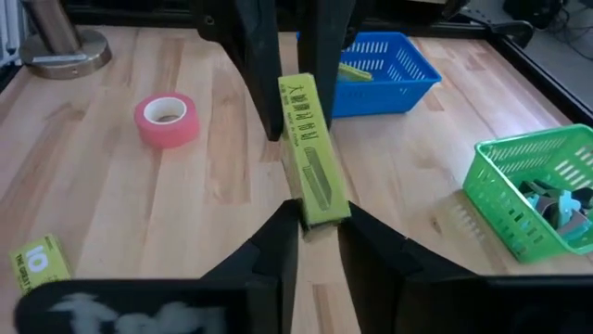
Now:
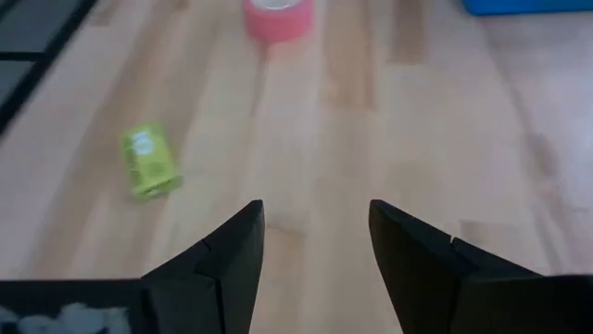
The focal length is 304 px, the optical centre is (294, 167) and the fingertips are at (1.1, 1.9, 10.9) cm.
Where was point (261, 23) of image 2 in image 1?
[153, 135]
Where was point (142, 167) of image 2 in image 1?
[36, 283]
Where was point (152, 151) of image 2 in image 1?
[47, 266]
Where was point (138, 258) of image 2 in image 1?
out of view
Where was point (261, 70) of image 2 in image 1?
[155, 174]
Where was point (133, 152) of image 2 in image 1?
[27, 270]
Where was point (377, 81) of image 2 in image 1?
[251, 176]
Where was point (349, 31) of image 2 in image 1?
[229, 135]
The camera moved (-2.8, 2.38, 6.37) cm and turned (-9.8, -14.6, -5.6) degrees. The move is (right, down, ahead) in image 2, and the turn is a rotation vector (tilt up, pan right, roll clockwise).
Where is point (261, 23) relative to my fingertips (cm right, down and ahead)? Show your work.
Match in image 1: (153, 135)
Lens distortion: small
Without the rotation = (153, 135) rotated by (9.8, 14.6, 5.6) degrees = (242, 76)
Parallax in y = 76 − 23 = 53 px
Pixels from centre = 76 − 167 = -91 px
Depth = (focal length × move down − pixels from centre × move ahead) / parallax = (304 × 2.38 − (-91) × 6.37) / 53 = (723.52 − (-579.67)) / 53 = 1303.19 / 53 = 24.6 cm
Right of the camera = (x − centre x) × depth / focal length = (261 − 294) × 24.6 / 304 = -2.7 cm
Down from the camera = (y − centre y) × depth / focal length = (23 − 167) × 24.6 / 304 = -11.7 cm
Offset = (right, down, depth) − fingertips = (-2.7, -11.7, 24.6) − (1.1, 1.9, 10.9) = (-3.8, -13.6, 13.7) cm
Between the fingers? no
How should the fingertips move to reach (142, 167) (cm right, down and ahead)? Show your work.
Match in image 1: (36, 283)
Lens distortion: small
Without the rotation = (36, 283) rotated by (9.8, 14.6, 5.6) degrees = (149, 196)
Parallax in y = 196 − 167 = 29 px
Pixels from centre = 196 − 167 = 29 px
Depth = (focal length × move down − pixels from centre × move ahead) / parallax = (304 × 2.38 − 29 × 6.37) / 29 = (723.52 − 184.73) / 29 = 538.79 / 29 = 18.6 cm
Right of the camera = (x − centre x) × depth / focal length = (142 − 294) × 18.6 / 304 = -9.3 cm
Down from the camera = (y − centre y) × depth / focal length = (167 − 167) × 18.6 / 304 = 0.0 cm
Offset = (right, down, depth) − fingertips = (-9.3, 0.0, 18.6) − (1.1, 1.9, 10.9) = (-10.4, -1.9, 7.7) cm
Between the fingers? no
